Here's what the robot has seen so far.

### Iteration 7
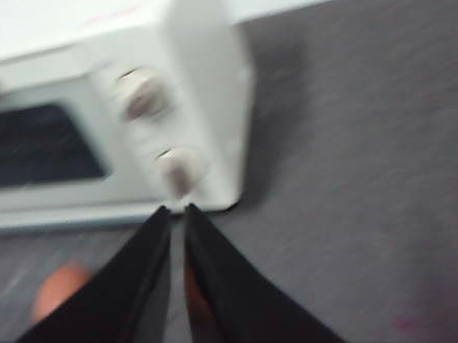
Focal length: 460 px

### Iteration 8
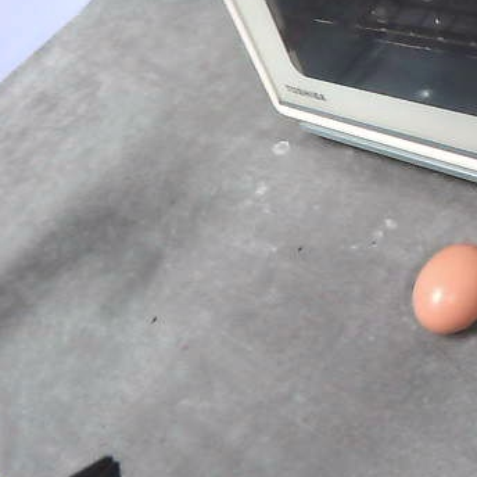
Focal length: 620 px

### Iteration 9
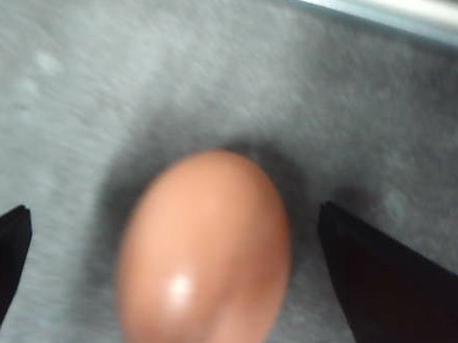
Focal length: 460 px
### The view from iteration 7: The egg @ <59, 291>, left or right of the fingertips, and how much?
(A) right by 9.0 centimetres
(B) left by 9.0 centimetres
B

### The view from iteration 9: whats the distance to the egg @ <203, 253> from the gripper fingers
1.5 centimetres

